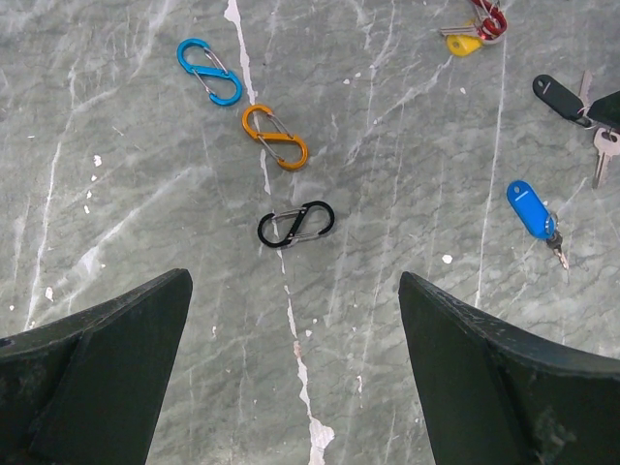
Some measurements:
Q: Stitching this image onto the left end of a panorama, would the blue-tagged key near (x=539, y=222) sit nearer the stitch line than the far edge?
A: yes
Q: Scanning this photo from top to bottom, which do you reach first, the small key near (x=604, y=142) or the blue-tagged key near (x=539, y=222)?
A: the small key
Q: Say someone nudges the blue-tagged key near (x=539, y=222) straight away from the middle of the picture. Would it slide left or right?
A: right
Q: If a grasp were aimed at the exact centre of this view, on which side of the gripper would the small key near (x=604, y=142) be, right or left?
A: right
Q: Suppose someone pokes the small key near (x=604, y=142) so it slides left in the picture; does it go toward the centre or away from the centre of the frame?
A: toward the centre
